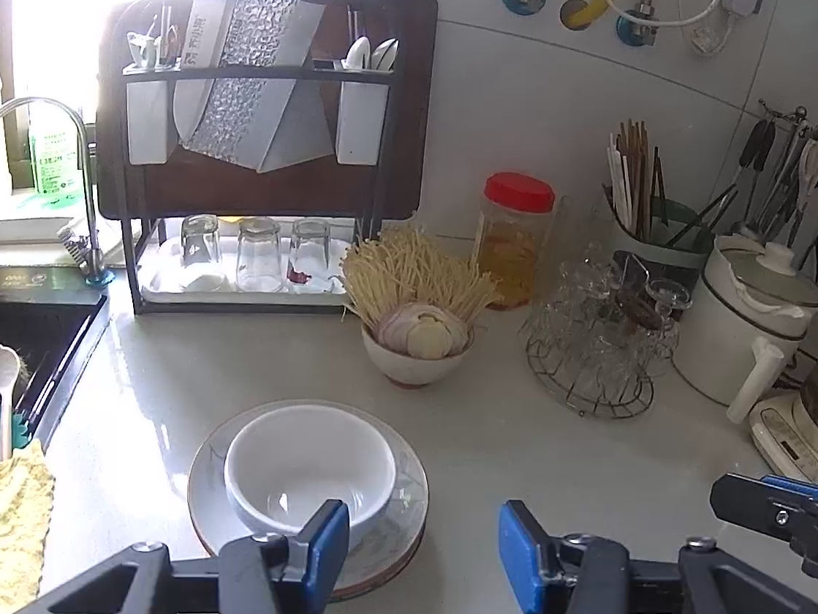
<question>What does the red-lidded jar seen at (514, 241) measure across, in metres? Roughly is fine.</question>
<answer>roughly 0.09 m</answer>
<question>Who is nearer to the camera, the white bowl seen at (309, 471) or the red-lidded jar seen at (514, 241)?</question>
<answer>the white bowl</answer>
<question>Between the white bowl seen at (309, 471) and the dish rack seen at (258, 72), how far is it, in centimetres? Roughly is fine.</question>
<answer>roughly 37 cm</answer>
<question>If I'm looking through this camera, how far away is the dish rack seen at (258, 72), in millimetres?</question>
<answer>roughly 447 mm</answer>
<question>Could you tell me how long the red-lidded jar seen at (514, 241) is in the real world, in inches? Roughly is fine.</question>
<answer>roughly 7 in</answer>
